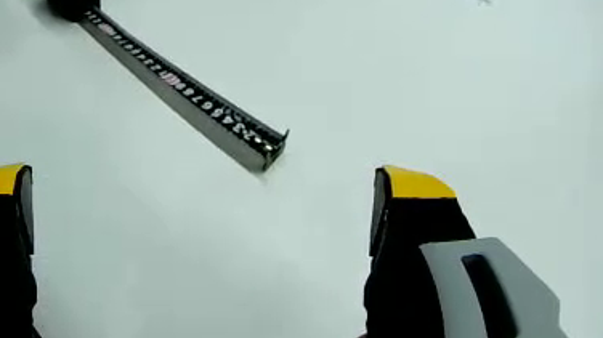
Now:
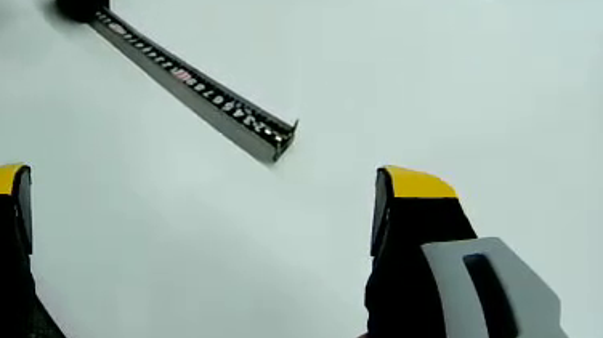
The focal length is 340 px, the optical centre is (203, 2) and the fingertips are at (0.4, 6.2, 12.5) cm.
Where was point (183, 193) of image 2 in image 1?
[169, 200]
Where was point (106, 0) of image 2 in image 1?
[97, 0]
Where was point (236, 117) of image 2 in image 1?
[225, 124]
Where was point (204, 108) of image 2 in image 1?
[193, 113]
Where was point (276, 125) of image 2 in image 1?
[266, 134]
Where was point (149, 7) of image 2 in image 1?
[140, 7]
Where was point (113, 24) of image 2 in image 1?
[102, 25]
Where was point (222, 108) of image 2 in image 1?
[211, 114]
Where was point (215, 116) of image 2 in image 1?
[204, 122]
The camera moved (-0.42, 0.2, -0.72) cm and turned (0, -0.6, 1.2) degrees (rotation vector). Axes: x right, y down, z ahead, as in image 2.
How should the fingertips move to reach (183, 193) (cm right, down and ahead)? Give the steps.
In image 1: (169, 200)
Lens distortion: too large to triangulate
Depth by eye ~ 18.9 cm
Right of the camera ~ -1.3 cm
Down from the camera ~ 11.9 cm
From the fingertips = (right, down, depth) - fingertips = (-1.3, 11.9, 18.9) - (0.4, 6.2, 12.5) = (-1.7, 5.7, 6.4) cm
Between the fingers? no
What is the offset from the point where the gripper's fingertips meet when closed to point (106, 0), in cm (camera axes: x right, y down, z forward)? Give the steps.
In image 1: (97, 0)
Lens distortion: small
Corrected for the turn = (97, 0) rotated by (0, 0.6, -1.2) degrees = (101, 2)
Disparity in x = 101 - 106 = -5 px, too small to triangulate
Depth by eye ~ 36.0 cm
Right of the camera ~ -10.6 cm
Down from the camera ~ -0.2 cm
From the fingertips = (right, down, depth) - fingertips = (-10.6, -0.2, 36.0) - (0.4, 6.2, 12.5) = (-11.0, -6.4, 23.5) cm
Between the fingers? no
